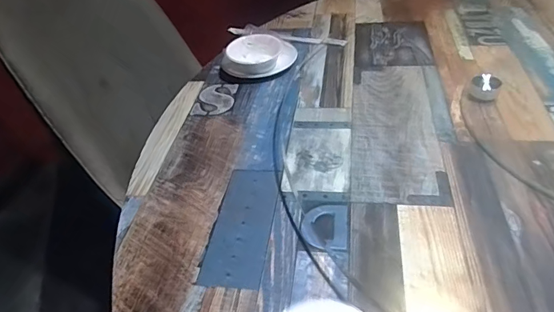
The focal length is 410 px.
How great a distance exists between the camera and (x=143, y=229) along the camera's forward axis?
1.883 ft

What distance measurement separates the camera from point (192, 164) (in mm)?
674

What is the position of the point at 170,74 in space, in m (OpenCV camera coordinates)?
(-0.295, -0.225, 1.143)

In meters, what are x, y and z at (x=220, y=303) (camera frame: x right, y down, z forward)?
(-0.065, 0.169, 0.474)

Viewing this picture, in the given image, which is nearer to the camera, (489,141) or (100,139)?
(489,141)

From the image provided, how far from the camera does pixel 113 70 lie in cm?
103.4

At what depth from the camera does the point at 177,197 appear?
614 mm

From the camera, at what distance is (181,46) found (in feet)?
3.796

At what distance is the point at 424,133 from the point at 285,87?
0.284 meters

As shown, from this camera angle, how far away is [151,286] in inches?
19.85

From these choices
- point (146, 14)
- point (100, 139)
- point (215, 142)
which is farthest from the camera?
point (146, 14)

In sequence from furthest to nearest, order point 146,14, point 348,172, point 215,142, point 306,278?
1. point 146,14
2. point 215,142
3. point 348,172
4. point 306,278

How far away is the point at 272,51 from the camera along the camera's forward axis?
0.850 m

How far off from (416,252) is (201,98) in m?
0.510

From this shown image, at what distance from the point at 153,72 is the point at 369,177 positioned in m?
0.740

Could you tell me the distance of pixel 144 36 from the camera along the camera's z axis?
3.544 ft

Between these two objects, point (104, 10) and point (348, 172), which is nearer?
point (348, 172)

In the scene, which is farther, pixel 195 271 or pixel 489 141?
pixel 489 141

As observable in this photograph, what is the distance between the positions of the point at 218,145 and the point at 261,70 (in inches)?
8.27

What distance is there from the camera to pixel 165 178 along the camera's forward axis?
2.145 ft

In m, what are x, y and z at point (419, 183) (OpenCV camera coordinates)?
(0.199, 0.039, 0.576)

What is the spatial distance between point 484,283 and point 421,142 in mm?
251

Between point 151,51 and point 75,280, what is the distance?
2.210 ft
